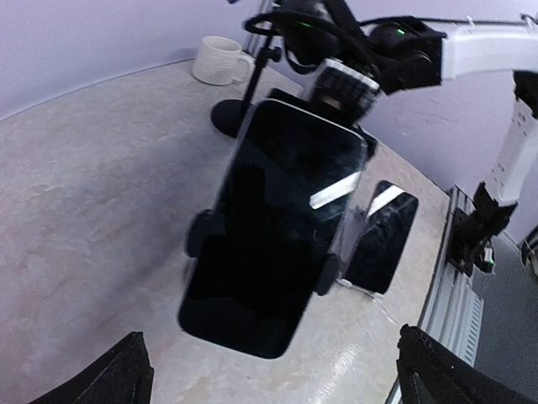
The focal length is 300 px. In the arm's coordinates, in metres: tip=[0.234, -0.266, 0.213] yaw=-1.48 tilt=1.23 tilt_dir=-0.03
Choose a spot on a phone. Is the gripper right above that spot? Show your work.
Phone: at (281, 205)
Where the gripper would land: (204, 398)
Gap right in the picture ≈ 0.009 m
Gap up in the picture ≈ 0.080 m
Picture right, in the arm's axes = (cos(yaw), sin(yaw)) = (cos(-1.48), sin(-1.48)) = (0.091, -0.996)
Picture up, in the arm's axes = (-sin(yaw), cos(yaw)) = (0.996, 0.091)
Move = gap right × picture right + gap up × picture up = 0.009 × (0.091, -0.996) + 0.080 × (0.996, 0.091) = (0.080, -0.002) m
Goal = tip + move = (0.234, -0.266) + (0.080, -0.002) = (0.314, -0.268) m
Distance to move = √(0.080² + (-0.002)²) = 0.080 m
Lined up (within 0.02 m)? 0.080 ≥ 0.02, so no
